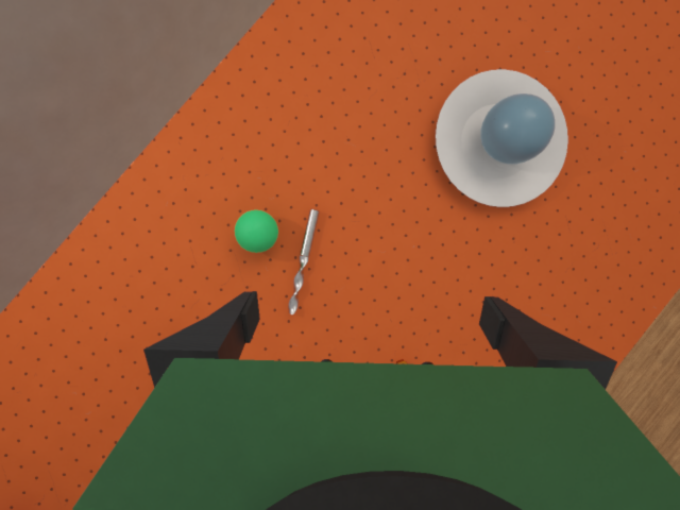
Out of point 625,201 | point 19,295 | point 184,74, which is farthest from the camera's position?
point 184,74

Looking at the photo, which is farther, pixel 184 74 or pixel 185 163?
pixel 184 74

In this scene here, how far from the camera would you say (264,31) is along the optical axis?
14.48 inches

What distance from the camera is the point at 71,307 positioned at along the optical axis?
0.358m

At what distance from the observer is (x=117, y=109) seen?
73.3 cm

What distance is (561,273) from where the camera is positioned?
393 millimetres

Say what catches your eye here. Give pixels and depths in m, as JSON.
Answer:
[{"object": "plate", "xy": [470, 152], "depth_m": 0.380}, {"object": "ball", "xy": [256, 231], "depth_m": 0.328}]

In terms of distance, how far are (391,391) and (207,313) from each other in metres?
0.307

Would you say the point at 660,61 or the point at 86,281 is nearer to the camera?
the point at 86,281

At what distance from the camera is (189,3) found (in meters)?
0.696

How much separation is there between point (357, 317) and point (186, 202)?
0.219 metres

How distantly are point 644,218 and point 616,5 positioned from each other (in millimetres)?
244

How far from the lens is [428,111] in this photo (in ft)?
1.249

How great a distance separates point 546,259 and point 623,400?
1220 mm

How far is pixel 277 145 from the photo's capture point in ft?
1.214

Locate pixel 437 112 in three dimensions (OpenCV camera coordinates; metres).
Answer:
(0.107, -0.157, 0.381)

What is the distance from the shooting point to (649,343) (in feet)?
3.983

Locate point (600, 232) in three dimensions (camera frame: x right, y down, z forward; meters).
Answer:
(0.298, -0.026, 0.396)
